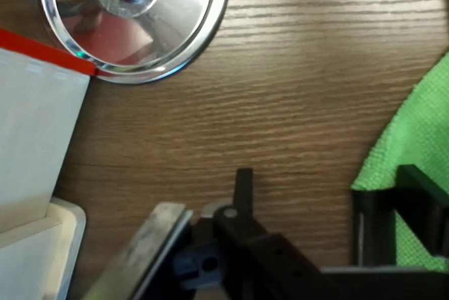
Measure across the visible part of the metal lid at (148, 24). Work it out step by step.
Physical span ≈ 8.8 cm
Opposite edges: (48, 24), (218, 24)
Span in the image = 218 − 48 = 170 px
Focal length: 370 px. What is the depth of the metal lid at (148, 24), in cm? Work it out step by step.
Distance = focal length × physical span / span in the image = 370 × 8.8 / 170 = 19.2 cm
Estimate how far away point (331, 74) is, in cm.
17.4
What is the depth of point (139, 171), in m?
0.190
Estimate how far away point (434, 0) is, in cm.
16.5
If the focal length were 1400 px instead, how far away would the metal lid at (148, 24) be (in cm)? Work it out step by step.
Distance = focal length × physical span / span in the image = 1400 × 8.8 / 170 = 72.5 cm
